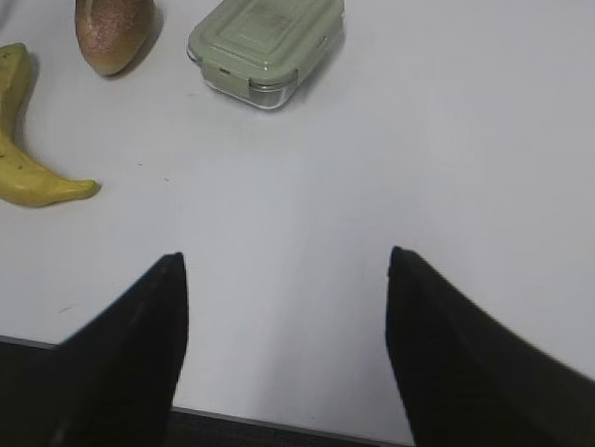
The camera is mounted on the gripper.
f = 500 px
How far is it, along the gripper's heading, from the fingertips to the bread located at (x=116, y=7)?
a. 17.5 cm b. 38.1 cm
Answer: b
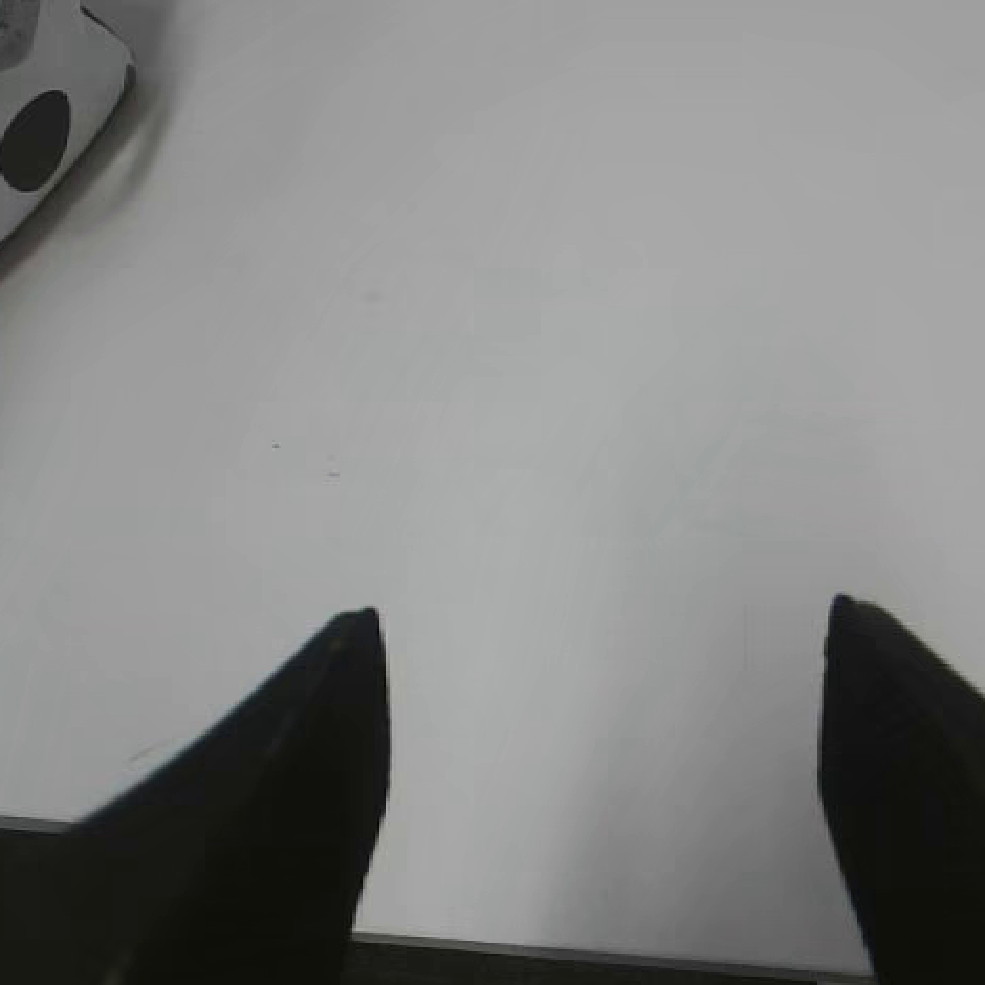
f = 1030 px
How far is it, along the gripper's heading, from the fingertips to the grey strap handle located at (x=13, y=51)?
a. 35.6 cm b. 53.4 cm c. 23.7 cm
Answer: a
